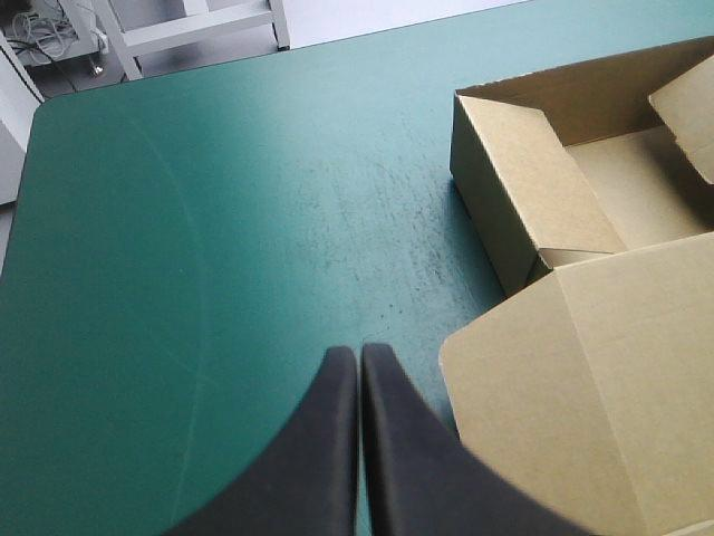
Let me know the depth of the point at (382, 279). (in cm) approximately 52.7 centimeters
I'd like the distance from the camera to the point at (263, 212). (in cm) approximately 59.0 centimeters
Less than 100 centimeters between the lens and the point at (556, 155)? yes
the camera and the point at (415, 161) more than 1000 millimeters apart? no
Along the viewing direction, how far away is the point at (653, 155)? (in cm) approximately 59.0 centimeters
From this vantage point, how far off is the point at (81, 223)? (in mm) approximately 601 millimeters
